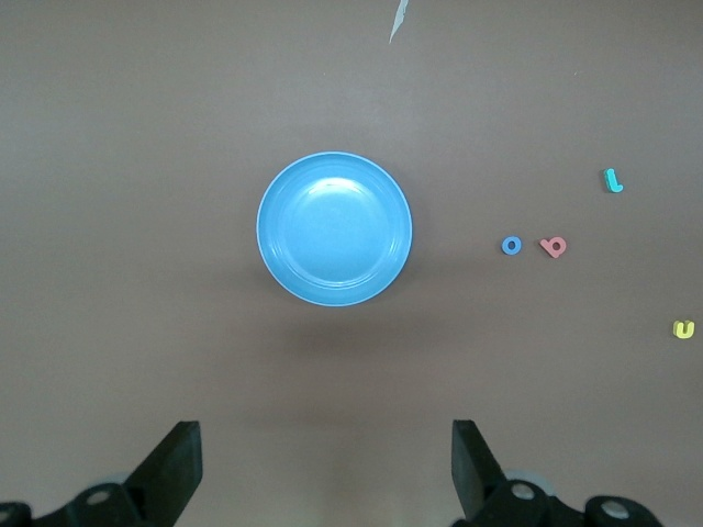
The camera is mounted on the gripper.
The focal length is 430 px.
Input: the blue plate how wide
1) 9.3 centimetres 2) 19.8 centimetres
Output: 2
Input: At what distance from the camera does the blue plate appear?
1) 26.8 centimetres 2) 80.5 centimetres 3) 55.8 centimetres 4) 38.7 centimetres
Output: 3
Input: what is distance between the salmon letter located at (553, 246) and the blue plate located at (334, 228)
1) 29.1 centimetres 2) 20.1 centimetres
Output: 1
